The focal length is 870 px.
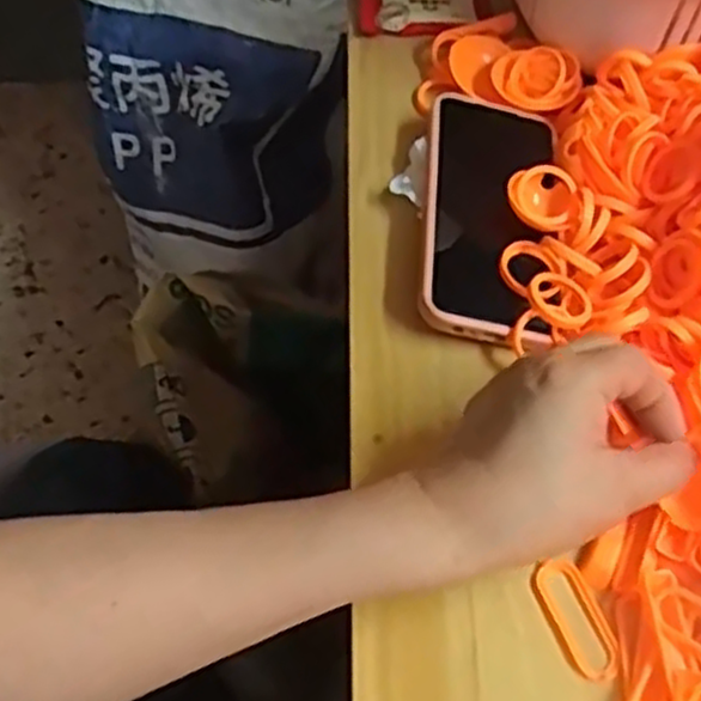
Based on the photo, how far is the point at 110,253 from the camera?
4.642ft

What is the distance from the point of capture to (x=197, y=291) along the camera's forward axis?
87.0cm

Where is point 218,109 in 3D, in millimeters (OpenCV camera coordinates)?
(-138, -253, 926)

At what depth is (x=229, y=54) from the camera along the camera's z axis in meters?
0.898

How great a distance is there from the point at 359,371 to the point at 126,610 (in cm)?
17.8

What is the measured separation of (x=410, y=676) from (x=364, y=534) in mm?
83

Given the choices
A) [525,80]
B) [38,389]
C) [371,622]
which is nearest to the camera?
[371,622]

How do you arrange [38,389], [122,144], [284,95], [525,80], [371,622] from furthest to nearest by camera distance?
[38,389] > [122,144] > [284,95] > [525,80] > [371,622]

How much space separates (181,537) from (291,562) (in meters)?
0.042

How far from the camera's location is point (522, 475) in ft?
1.064

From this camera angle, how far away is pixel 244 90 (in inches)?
35.83

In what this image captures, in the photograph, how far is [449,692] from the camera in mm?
366

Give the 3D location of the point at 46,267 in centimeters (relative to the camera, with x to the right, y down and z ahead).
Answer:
(-47.7, -13.0, 139.8)

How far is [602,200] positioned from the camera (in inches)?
18.45

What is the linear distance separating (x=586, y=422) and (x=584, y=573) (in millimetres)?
89

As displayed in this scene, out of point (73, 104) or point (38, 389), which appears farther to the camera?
point (73, 104)

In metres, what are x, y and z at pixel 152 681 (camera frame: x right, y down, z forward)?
(-0.076, 0.128, 0.340)

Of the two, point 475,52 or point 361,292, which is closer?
point 361,292

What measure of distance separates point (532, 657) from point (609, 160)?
265 millimetres

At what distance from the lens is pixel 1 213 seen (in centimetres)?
148.1

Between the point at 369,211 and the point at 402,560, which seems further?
the point at 369,211

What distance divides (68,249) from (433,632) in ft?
3.904

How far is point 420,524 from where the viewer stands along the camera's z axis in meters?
0.328
